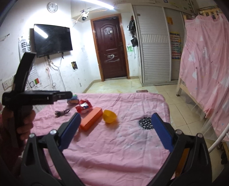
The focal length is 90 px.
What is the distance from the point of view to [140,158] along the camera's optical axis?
13.4 centimetres

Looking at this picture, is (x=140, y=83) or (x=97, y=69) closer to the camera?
(x=140, y=83)

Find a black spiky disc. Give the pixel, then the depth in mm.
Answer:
(145, 122), 228 mm

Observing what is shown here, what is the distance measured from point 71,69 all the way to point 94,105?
66.91 inches

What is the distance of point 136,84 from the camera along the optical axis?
2.25m

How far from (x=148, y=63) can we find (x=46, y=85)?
6.609ft

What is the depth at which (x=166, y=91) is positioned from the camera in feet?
5.58

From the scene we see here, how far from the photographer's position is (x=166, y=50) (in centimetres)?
162.5

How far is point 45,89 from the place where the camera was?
1.00 m

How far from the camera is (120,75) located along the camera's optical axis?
2745 mm

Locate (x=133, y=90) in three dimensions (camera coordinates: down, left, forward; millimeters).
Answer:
(-4, -404, 2012)

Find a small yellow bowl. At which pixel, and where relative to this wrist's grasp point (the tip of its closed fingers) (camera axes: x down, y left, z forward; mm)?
[109,116], offset (40, 20, 120)

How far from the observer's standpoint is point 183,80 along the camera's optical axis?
1.23 m

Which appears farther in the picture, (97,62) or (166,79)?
(97,62)

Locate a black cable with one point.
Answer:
[62,112]

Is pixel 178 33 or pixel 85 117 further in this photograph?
pixel 178 33

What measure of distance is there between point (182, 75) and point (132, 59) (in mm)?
1510

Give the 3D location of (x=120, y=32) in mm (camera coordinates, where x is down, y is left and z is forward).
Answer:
(-1692, -120, 2203)

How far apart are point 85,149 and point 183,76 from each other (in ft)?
5.52

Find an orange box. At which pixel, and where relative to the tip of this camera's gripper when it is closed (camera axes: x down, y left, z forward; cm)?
[91,118], offset (4.7, 7.3, 11.7)

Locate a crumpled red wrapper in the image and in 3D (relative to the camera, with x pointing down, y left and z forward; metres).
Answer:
[83, 107], at (0.062, 0.115, 0.296)

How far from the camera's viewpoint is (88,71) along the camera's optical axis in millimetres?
2527
